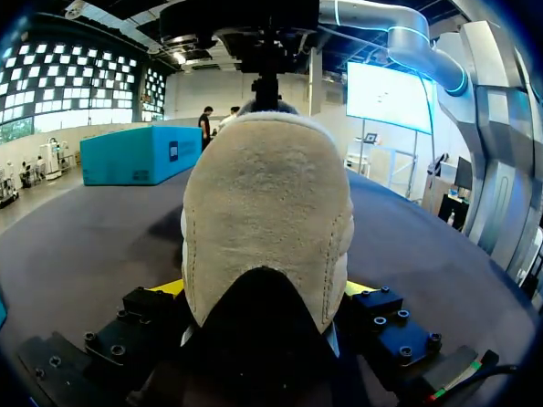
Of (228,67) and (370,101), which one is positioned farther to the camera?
(228,67)

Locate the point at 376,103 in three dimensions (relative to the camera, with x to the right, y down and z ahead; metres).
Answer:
(1.082, -1.021, 1.572)

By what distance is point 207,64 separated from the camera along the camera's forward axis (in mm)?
5026

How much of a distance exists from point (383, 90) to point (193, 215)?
2.20m

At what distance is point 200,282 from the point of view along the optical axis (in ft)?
0.24

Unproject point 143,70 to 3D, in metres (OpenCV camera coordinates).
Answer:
(-4.221, -4.510, 4.241)

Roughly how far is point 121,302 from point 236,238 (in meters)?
0.12

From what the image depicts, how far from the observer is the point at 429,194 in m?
2.22

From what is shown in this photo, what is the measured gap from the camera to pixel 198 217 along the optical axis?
7.3 centimetres

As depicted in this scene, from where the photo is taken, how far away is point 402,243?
215 millimetres

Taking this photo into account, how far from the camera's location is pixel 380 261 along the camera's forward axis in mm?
180

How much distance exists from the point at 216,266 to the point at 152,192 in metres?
0.36

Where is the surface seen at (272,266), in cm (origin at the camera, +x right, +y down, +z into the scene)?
(0.0, 2.4, 7.1)

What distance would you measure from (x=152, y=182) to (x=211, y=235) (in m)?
0.41

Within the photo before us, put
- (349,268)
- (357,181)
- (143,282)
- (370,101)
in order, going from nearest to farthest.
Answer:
(143,282), (349,268), (357,181), (370,101)

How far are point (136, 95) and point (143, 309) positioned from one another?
738.1cm

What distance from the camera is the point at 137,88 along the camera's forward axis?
14.681 feet

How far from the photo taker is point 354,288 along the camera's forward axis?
0.09 metres

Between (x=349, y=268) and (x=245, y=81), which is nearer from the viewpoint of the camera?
(x=349, y=268)

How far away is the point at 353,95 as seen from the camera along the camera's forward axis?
164.1 cm

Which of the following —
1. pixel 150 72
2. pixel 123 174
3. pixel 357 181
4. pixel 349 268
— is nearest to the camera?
pixel 349 268

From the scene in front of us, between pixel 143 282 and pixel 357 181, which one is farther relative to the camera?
pixel 357 181

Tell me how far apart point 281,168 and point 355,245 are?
18.0 centimetres
